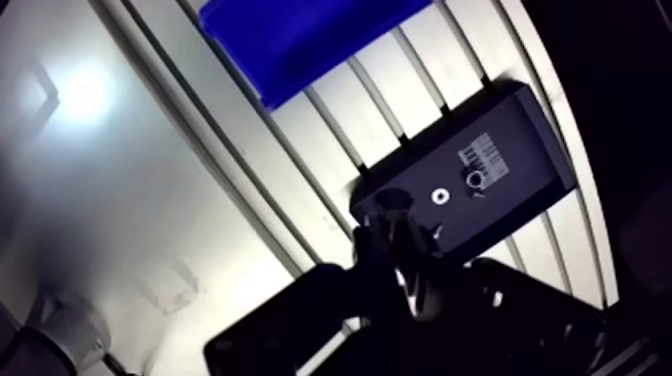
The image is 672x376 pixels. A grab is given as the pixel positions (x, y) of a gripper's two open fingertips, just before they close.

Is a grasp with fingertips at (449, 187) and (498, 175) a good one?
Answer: Yes

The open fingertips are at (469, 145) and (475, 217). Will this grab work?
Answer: Yes

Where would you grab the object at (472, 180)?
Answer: [[443, 189], [503, 172]]

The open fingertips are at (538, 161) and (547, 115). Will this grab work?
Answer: No

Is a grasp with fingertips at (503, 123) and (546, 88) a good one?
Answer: Yes

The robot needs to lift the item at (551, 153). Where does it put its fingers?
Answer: [[518, 145], [562, 123]]

